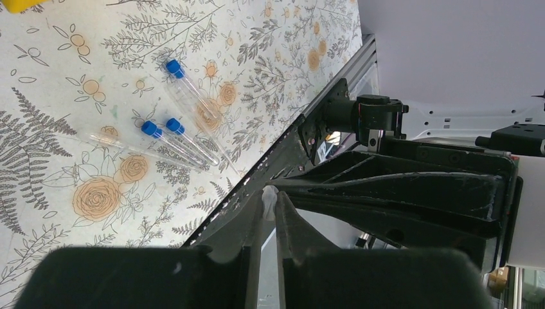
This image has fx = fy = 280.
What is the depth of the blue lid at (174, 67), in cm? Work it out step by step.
True size ≈ 2.0 cm
Opposite edges: (168, 62), (183, 76)
Size in pixels = √((183 - 168)² + (76 - 62)²) = 21 px
Depth = focal length · true size / size in pixels = 280 · 2.0 / 21 = 26.7 cm
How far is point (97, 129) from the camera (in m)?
0.242
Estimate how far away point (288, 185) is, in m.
0.172
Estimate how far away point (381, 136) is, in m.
0.216
